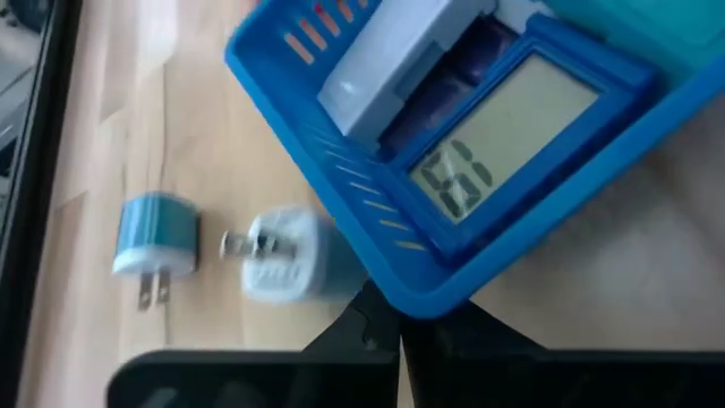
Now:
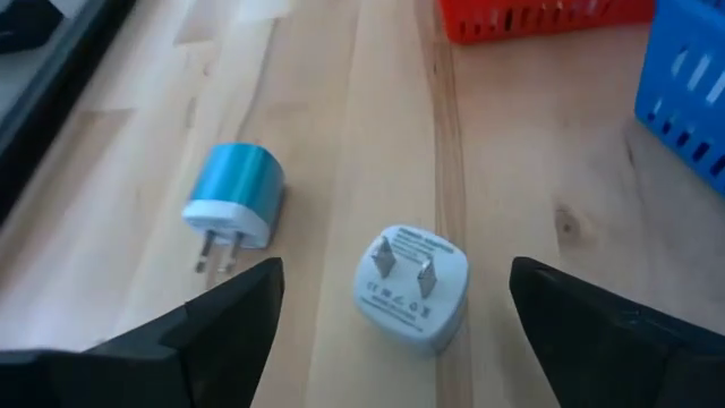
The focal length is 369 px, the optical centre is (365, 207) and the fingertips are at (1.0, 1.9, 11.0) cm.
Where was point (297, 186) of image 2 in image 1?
[208, 209]
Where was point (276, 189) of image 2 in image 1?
[190, 219]
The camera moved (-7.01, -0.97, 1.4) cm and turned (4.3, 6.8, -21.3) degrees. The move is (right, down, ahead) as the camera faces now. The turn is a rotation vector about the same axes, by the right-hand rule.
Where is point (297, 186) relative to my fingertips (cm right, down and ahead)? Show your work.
Same point in image 1: (208, 209)
Lens distortion: small
Corrected for the turn = (208, 209) rotated by (-4.3, -6.8, 21.3) degrees = (160, 168)
Shift in x = 160 − 297 = -137 px
Pixels from centre = 160 − 365 = -205 px
Depth = (focal length × move right − pixels from centre × move ahead) ÷ shift = (369 × (-7.01) − (-205) × 1.4) ÷ (-137) = (-2586.69 − (-287)) ÷ (-137) = -2299.69 ÷ (-137) = 16.8 cm
Right of the camera = (x − centre x) × depth ÷ focal length = (297 − 365) × 16.8 ÷ 369 = -3.1 cm
Down from the camera = (y − centre y) × depth ÷ focal length = (186 − 207) × 16.8 ÷ 369 = -1.0 cm
From the fingertips = (right, down, depth) − fingertips = (-3.1, -1.0, 16.8) − (1.0, 1.9, 11.0) = (-4.1, -2.9, 5.8) cm
Between the fingers? no
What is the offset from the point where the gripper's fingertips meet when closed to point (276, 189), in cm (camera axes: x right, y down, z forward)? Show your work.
Same point in image 1: (190, 219)
Lens distortion: small
Corrected for the turn = (190, 219) rotated by (-4.3, -6.8, 21.3) degrees = (137, 171)
Shift in x = 137 − 276 = -139 px
Pixels from centre = 137 − 365 = -228 px
Depth = (focal length × move right − pixels from centre × move ahead) ÷ shift = (369 × (-7.01) − (-228) × 1.4) ÷ (-139) = (-2586.69 − (-319.2)) ÷ (-139) = -2267.49 ÷ (-139) = 16.3 cm
Right of the camera = (x − centre x) × depth ÷ focal length = (276 − 365) × 16.3 ÷ 369 = -3.9 cm
Down from the camera = (y − centre y) × depth ÷ focal length = (189 − 207) × 16.3 ÷ 369 = -0.8 cm
From the fingertips = (right, down, depth) − fingertips = (-3.9, -0.8, 16.3) − (1.0, 1.9, 11.0) = (-4.9, -2.7, 5.3) cm
Between the fingers? no
